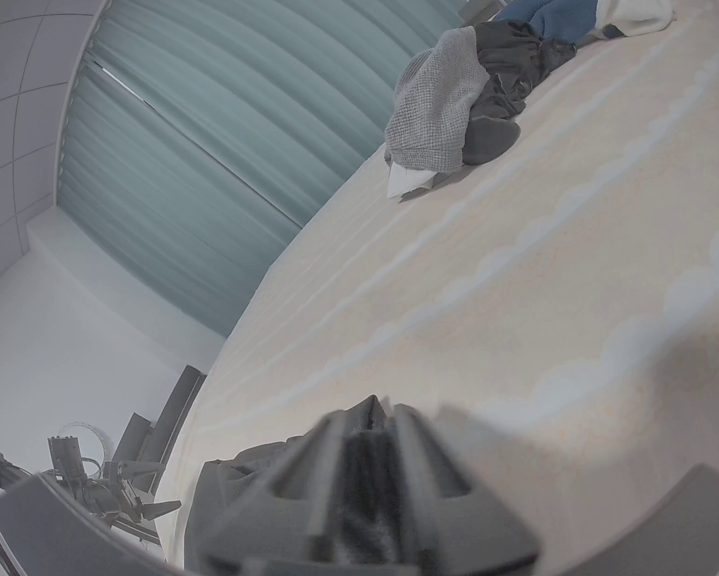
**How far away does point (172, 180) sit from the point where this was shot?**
Roughly 136.5 cm.

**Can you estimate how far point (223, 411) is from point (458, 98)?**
It's about 58.5 cm.

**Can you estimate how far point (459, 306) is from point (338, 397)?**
Roughly 10.4 cm in a straight line.

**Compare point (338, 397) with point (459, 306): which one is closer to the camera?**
Point (459, 306), I think.

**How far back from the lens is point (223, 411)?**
About 39.0 cm.

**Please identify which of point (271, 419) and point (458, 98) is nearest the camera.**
Point (458, 98) is nearer.

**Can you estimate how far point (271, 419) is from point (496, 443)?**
Somewhere around 21.9 cm.

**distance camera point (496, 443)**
About 7.1 cm from the camera.

